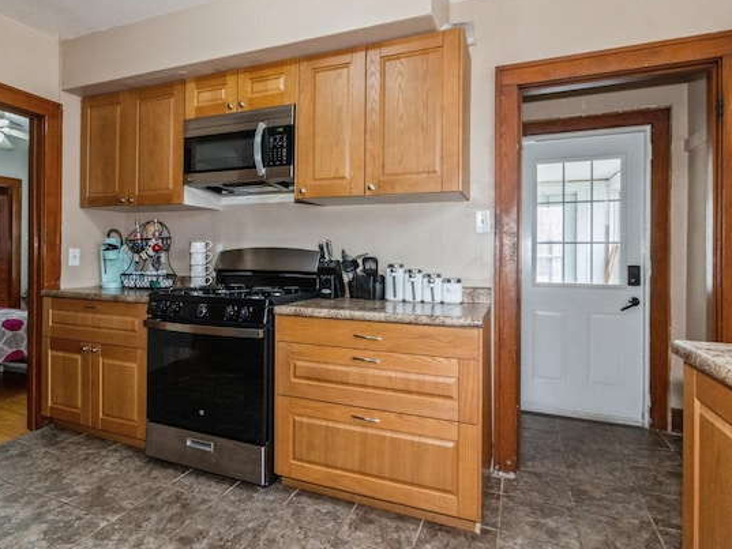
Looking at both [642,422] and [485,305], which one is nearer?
[485,305]

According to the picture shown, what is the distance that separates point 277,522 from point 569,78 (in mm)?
2366

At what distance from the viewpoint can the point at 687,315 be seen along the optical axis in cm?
282

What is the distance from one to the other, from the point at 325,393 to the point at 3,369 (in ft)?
12.1

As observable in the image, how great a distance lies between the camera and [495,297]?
2308mm

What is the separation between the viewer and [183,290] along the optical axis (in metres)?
2.38

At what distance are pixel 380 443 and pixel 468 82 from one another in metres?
1.75

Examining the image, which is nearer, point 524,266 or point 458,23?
point 458,23

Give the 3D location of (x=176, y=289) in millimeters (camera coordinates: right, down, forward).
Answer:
(-1050, 83, 2453)

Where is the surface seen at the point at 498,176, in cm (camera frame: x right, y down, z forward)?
(65, -49, 228)

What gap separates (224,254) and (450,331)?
1688 mm

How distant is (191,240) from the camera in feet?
9.86

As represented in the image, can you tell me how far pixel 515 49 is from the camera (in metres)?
2.28

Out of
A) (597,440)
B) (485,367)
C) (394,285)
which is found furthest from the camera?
(597,440)

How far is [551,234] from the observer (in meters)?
3.23

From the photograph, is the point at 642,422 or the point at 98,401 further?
the point at 642,422

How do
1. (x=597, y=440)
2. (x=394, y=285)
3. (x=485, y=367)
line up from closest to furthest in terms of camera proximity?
(x=485, y=367) < (x=394, y=285) < (x=597, y=440)

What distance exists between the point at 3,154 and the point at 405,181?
18.3ft

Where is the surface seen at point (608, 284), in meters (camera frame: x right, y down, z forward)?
(1.59, 0.06, 3.07)

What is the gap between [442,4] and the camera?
2165 millimetres

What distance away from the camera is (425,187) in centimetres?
210

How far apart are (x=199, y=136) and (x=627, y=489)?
111 inches

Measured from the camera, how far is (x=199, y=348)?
2.15 m
